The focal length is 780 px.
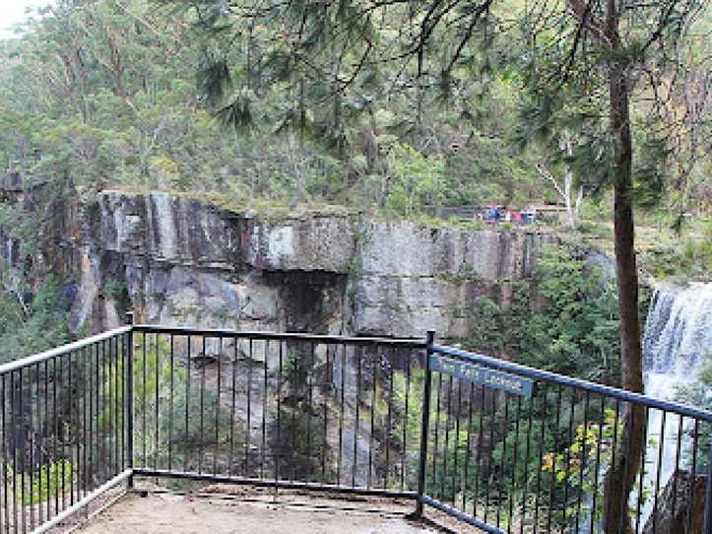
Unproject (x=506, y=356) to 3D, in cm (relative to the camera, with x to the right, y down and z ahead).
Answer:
(470, 278, 2440)

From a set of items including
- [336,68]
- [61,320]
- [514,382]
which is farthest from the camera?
[61,320]

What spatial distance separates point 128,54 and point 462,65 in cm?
3170

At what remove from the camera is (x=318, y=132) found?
16.8 ft

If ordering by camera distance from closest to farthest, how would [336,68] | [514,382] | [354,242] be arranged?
[514,382]
[336,68]
[354,242]

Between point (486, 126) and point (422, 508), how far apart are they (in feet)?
9.63

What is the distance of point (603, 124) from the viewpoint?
4.77 metres

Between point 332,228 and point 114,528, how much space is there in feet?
66.1

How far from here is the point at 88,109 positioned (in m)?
34.3

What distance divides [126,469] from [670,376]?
1558 centimetres

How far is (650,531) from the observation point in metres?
6.18

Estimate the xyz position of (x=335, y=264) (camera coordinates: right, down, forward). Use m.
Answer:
(-0.66, -0.08, 24.85)

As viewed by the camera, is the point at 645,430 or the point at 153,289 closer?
the point at 645,430

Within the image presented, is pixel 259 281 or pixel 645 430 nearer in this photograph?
pixel 645 430

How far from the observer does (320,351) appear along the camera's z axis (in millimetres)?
25772

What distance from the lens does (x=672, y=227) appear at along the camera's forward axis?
18.2 feet

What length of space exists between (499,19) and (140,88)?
105ft

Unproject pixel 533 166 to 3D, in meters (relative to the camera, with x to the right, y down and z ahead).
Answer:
(6.71, -3.78, 29.64)

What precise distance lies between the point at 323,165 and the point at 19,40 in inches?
998

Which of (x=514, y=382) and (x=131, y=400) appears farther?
(x=131, y=400)

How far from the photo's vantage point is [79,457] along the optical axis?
5014mm

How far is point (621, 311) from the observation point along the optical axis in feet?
17.0

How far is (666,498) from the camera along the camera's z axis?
19.3ft
